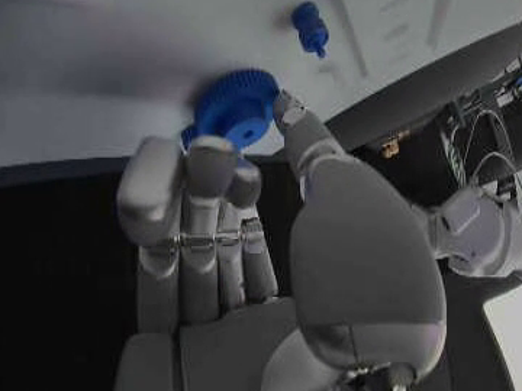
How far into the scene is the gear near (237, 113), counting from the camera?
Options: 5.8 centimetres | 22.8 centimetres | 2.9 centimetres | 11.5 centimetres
11.5 centimetres

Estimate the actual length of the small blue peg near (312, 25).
2.3 centimetres

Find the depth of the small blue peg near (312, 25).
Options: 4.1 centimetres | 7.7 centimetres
7.7 centimetres

